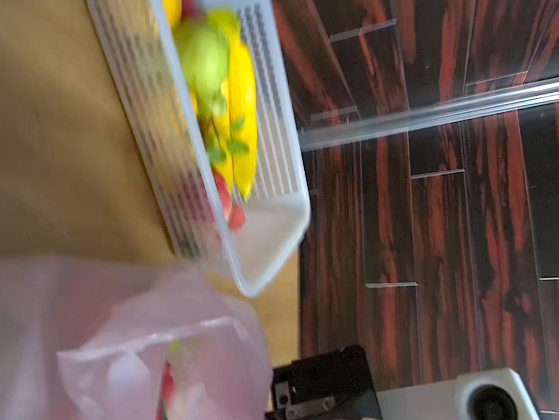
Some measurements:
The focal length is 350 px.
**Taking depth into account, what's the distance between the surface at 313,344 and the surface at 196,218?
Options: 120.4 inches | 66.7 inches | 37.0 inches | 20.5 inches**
20.5 inches

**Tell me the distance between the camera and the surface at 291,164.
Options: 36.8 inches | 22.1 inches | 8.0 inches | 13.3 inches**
22.1 inches

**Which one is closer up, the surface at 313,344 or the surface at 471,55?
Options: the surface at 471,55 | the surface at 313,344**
the surface at 471,55

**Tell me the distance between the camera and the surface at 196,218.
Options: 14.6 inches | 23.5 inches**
14.6 inches

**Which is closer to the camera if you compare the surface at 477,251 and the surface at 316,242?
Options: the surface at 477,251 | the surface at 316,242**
the surface at 477,251

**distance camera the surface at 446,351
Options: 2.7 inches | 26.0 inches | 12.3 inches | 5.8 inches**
26.0 inches

